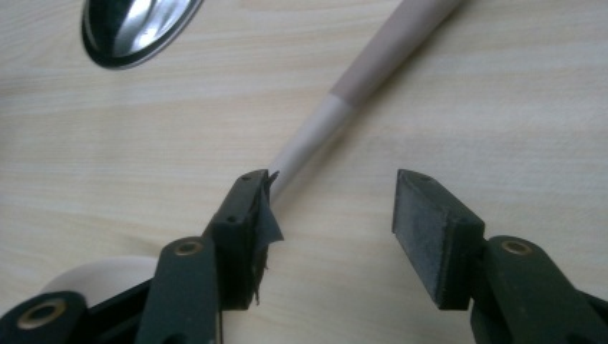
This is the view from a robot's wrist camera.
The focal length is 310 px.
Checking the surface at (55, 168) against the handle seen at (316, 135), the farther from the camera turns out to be the surface at (55, 168).
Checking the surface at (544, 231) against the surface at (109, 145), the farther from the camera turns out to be the surface at (109, 145).
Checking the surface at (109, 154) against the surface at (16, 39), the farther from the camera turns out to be the surface at (16, 39).
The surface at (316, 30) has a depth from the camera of 17.1 centimeters.
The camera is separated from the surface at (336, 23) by 16.7 centimeters.
